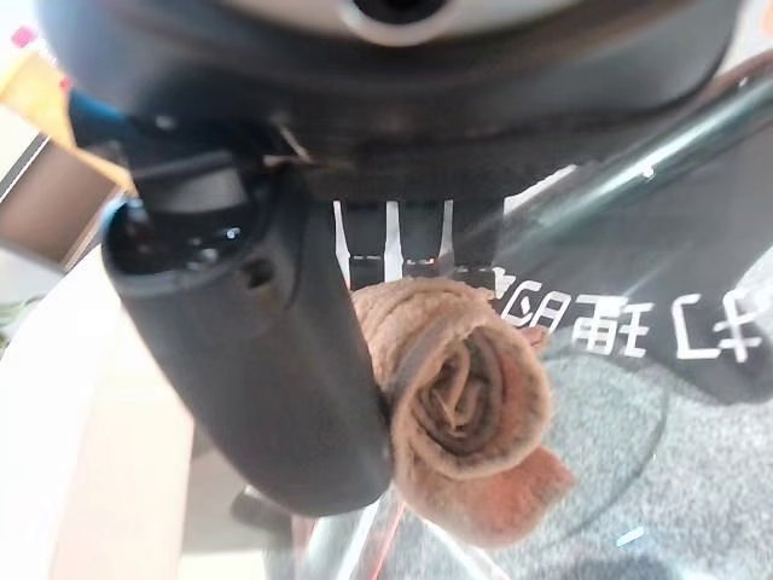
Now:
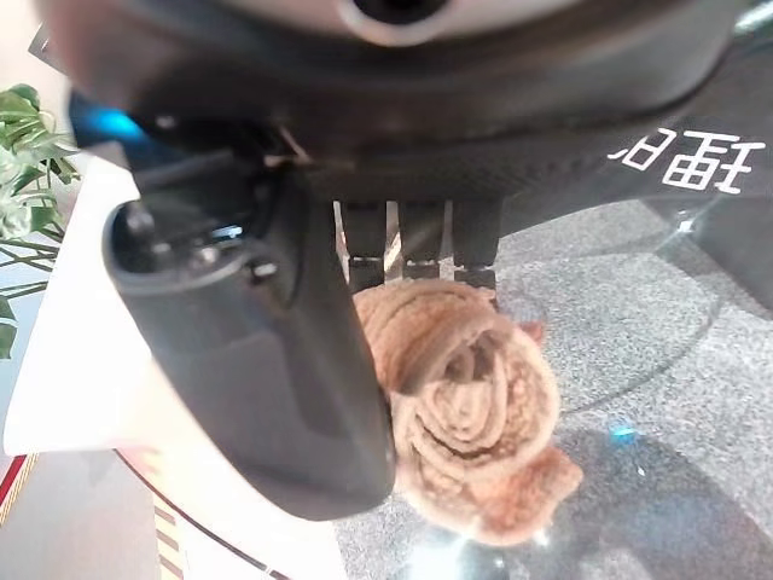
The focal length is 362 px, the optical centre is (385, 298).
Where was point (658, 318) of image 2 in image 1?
[616, 418]
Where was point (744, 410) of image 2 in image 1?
[728, 505]
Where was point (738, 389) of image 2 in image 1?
[715, 483]
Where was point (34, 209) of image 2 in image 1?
out of view
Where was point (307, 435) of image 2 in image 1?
moved
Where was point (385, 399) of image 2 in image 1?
moved
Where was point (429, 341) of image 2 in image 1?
moved
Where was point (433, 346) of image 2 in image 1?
moved
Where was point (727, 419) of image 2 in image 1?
[716, 520]
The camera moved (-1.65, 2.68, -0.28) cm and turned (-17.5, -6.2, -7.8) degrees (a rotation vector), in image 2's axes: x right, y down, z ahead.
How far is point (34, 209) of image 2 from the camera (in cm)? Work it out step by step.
Match in image 1: out of view, so can't triangulate
Estimated depth ≈ 88.0 cm
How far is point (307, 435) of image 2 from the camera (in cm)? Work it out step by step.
Match in image 1: it moved, so can't triangulate
Estimated depth ≈ 7.1 cm
